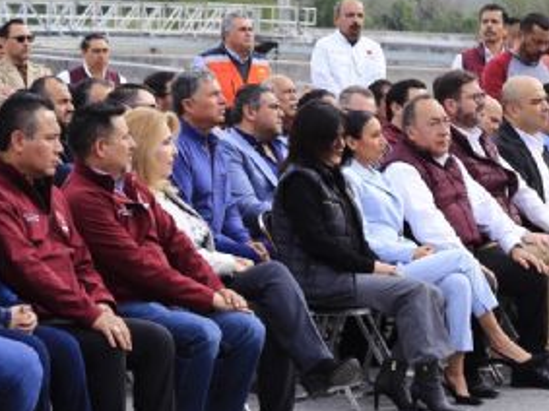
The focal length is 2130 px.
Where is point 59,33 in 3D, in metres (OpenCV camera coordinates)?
(-5.81, -4.64, 57.47)

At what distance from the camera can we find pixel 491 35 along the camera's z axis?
16949mm

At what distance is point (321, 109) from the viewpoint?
10057 mm

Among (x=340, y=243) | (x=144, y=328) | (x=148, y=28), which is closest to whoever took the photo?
(x=144, y=328)

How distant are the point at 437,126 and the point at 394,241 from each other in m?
0.71

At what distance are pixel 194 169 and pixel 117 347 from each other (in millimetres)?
3028

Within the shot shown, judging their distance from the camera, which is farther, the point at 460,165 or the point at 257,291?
the point at 460,165

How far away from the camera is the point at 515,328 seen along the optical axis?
1173cm

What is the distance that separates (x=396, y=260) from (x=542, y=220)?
1490mm

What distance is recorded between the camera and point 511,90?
1257 cm

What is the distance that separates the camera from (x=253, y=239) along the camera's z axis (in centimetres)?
1143

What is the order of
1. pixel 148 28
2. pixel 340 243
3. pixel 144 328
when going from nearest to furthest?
pixel 144 328 → pixel 340 243 → pixel 148 28

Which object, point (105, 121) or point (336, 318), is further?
point (336, 318)

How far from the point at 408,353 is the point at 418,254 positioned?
704mm

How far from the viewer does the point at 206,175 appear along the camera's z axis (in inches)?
438

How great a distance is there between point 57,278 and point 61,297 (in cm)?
9

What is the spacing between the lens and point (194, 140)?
11.2m

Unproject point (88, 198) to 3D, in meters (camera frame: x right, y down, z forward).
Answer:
(-0.77, -0.03, 8.84)

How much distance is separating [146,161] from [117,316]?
143cm

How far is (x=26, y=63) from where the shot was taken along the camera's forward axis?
1452 cm

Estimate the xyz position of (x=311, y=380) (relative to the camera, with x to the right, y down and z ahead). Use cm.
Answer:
(18, 88, 1068)

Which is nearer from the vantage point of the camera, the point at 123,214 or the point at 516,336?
the point at 123,214

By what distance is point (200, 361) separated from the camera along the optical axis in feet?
28.5
